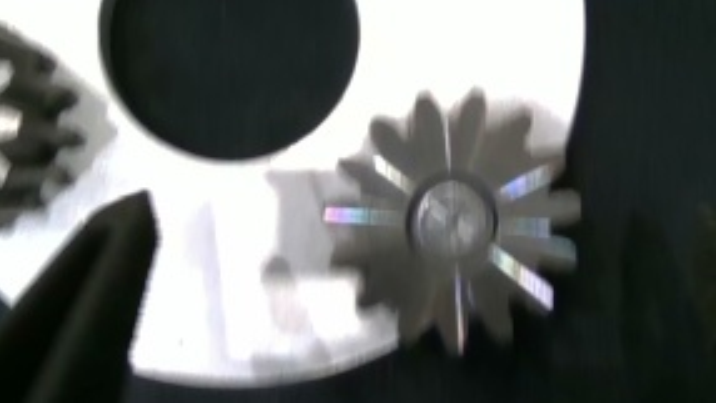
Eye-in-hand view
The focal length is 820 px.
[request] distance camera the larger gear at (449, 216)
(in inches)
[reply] I'd estimate 5.3 inches.
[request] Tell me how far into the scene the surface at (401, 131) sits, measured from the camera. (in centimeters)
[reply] Looks like 14.2 centimeters.
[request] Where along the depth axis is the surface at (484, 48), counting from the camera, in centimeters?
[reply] Close to 16.2 centimeters.
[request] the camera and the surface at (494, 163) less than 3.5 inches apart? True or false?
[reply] False.
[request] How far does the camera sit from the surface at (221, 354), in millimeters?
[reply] 165 millimeters or so.
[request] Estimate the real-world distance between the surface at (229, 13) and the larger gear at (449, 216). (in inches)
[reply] Approximately 2.6 inches.
